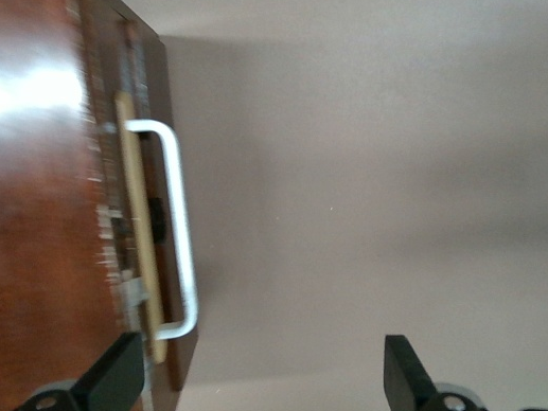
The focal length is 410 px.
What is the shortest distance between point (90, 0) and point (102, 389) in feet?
0.720

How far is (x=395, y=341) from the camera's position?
0.142m

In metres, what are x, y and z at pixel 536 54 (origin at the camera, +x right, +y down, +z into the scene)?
(0.288, -0.165, 0.434)

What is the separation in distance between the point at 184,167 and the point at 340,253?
0.199 meters

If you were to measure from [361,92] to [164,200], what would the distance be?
239 mm

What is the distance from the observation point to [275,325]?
485mm

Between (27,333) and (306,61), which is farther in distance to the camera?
(306,61)

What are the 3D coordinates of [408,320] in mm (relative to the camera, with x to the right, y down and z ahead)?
(162, 138, 488)

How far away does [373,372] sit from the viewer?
499mm

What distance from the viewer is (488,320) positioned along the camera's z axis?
490 mm

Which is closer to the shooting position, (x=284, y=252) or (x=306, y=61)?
(x=306, y=61)

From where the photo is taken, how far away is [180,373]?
1.248 feet

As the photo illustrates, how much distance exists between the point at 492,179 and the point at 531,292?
15.3 cm

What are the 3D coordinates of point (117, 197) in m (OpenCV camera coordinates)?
(-0.097, -0.005, 0.258)

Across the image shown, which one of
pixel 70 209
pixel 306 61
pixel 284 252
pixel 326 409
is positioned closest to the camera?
pixel 70 209

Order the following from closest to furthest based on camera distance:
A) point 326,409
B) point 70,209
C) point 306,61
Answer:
point 70,209 → point 306,61 → point 326,409

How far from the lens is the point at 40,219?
0.242 meters

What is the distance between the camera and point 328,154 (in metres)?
0.449

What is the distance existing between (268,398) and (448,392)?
17.26 inches

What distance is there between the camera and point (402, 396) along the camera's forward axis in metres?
0.125

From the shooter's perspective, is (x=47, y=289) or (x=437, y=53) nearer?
(x=47, y=289)

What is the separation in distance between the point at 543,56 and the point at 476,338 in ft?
1.102

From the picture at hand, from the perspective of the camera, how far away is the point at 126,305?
26.2 cm
